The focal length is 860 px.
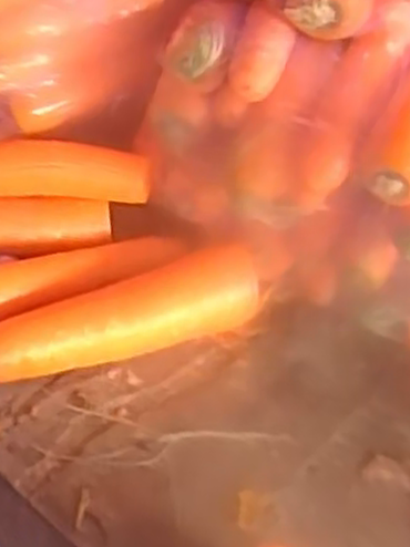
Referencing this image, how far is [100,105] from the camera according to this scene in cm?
69.2

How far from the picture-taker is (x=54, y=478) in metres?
0.569

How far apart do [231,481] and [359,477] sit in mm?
86

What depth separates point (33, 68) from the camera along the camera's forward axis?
0.654 m

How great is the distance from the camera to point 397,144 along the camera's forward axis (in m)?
0.558

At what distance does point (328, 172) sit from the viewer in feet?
1.880

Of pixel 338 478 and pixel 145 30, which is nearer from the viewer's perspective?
pixel 338 478

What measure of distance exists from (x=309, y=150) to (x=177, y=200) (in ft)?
0.405

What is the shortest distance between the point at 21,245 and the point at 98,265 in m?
0.069

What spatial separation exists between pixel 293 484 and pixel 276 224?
172 mm

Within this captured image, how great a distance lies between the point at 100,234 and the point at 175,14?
0.184m

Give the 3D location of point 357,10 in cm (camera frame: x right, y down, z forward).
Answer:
(10.7, -18.4, 59.1)

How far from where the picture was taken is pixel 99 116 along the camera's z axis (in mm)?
696

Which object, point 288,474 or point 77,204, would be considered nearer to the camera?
point 288,474

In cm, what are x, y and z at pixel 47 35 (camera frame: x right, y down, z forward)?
(-12.1, -18.1, 63.7)

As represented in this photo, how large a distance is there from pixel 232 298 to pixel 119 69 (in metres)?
0.208

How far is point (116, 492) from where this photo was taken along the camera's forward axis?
0.567 metres

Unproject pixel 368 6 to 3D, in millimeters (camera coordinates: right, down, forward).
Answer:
(114, -186, 586)

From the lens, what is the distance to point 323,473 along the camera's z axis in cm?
59.6

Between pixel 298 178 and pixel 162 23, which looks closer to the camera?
pixel 298 178

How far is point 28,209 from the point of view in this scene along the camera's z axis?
26.75 inches
